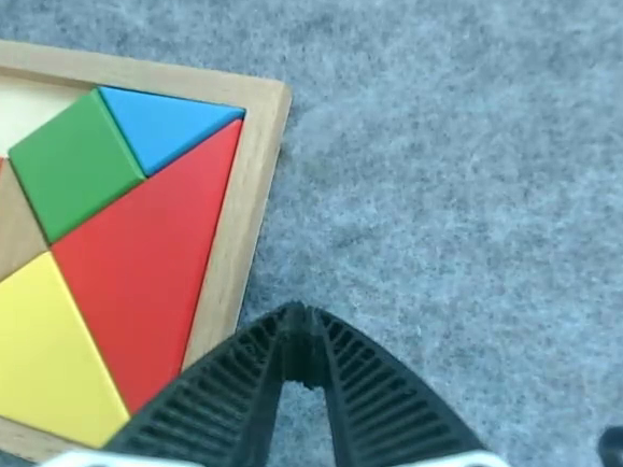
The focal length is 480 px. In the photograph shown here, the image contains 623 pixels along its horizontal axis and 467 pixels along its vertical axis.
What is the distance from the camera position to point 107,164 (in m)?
0.14

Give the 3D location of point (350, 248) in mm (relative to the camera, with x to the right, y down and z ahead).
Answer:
(11, 4, 137)

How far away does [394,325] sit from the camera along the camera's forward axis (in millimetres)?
132

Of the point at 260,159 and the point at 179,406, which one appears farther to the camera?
the point at 260,159

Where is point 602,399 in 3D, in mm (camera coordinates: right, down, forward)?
(73, 42, 120)

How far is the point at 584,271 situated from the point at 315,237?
72 mm

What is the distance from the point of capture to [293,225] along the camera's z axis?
14.1 centimetres

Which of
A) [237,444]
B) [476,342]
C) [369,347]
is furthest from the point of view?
[476,342]

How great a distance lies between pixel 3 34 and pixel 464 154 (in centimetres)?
16.0

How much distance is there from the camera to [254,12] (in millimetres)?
153

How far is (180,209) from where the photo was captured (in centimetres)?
13.9

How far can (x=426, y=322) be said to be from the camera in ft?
0.43

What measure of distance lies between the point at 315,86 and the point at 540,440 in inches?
4.51

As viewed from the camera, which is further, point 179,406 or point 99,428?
point 99,428

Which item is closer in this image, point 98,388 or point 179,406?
point 179,406

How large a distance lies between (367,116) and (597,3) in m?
0.07

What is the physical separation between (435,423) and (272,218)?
77 millimetres

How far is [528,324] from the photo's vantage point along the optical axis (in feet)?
0.41

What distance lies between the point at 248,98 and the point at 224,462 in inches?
3.84

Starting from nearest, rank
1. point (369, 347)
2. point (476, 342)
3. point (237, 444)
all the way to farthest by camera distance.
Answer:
point (237, 444) → point (369, 347) → point (476, 342)

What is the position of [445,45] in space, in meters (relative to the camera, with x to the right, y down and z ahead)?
(0.039, -0.055, 0.139)

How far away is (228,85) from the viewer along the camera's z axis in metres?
0.14

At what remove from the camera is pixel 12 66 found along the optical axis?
0.528 feet
